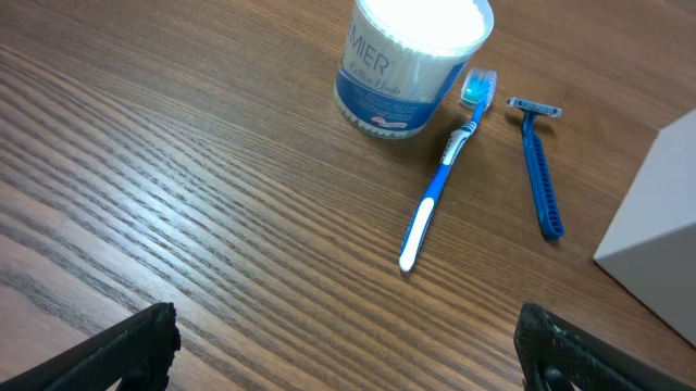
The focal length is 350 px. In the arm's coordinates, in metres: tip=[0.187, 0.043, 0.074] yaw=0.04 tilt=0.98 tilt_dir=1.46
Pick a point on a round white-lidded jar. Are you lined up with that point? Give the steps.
Round white-lidded jar: at (409, 60)
Going straight down, the gripper lands at: (306, 351)
Offset right in the picture ≈ 0.039 m
Offset up in the picture ≈ 0.140 m
Picture right, in the arm's axes = (cos(yaw), sin(yaw)) = (cos(0.04), sin(0.04)) = (0.999, 0.040)
Picture up, in the arm's axes = (-sin(yaw), cos(yaw)) = (-0.040, 0.999)
Move = offset right × picture right + offset up × picture up = 0.039 × (0.999, 0.040) + 0.140 × (-0.040, 0.999) = (0.033, 0.141) m
Goal = tip + move = (0.187, 0.043) + (0.033, 0.141) = (0.220, 0.184) m
Distance to move = √(0.033² + 0.141²) = 0.145 m
Lined up (within 0.02 m)? 0.145 ≥ 0.02, so no
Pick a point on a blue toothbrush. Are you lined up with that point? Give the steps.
Blue toothbrush: at (440, 185)
Going straight down, the gripper lands at: (306, 351)
Offset right in the picture ≈ 0.079 m
Offset up in the picture ≈ 0.100 m
Picture right, in the arm's axes = (cos(yaw), sin(yaw)) = (cos(0.04), sin(0.04)) = (0.999, 0.040)
Picture up, in the arm's axes = (-sin(yaw), cos(yaw)) = (-0.040, 0.999)
Move = offset right × picture right + offset up × picture up = 0.079 × (0.999, 0.040) + 0.100 × (-0.040, 0.999) = (0.075, 0.103) m
Goal = tip + move = (0.187, 0.043) + (0.075, 0.103) = (0.262, 0.146) m
Distance to move = √(0.075² + 0.103²) = 0.127 m
Lined up (within 0.02 m)? 0.127 ≥ 0.02, so no
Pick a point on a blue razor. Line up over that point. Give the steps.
Blue razor: at (538, 174)
Going straight down, the gripper lands at: (306, 351)
Offset right in the picture ≈ 0.158 m
Offset up in the picture ≈ 0.120 m
Picture right, in the arm's axes = (cos(yaw), sin(yaw)) = (cos(0.04), sin(0.04)) = (0.999, 0.040)
Picture up, in the arm's axes = (-sin(yaw), cos(yaw)) = (-0.040, 0.999)
Move = offset right × picture right + offset up × picture up = 0.158 × (0.999, 0.040) + 0.120 × (-0.040, 0.999) = (0.153, 0.126) m
Goal = tip + move = (0.187, 0.043) + (0.153, 0.126) = (0.340, 0.169) m
Distance to move = √(0.153² + 0.126²) = 0.198 m
Lined up before moving (within 0.02 m)? 0.198 ≥ 0.02, so no
